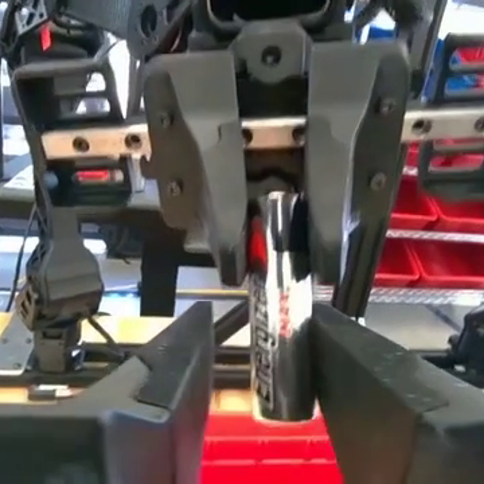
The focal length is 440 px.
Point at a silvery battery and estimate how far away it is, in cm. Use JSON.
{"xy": [280, 277], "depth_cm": 9.9}
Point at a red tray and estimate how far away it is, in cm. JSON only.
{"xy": [460, 264], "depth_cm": 242.7}
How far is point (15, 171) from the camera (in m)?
0.877
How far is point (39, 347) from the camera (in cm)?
51.6
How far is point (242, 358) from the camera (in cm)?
60.8
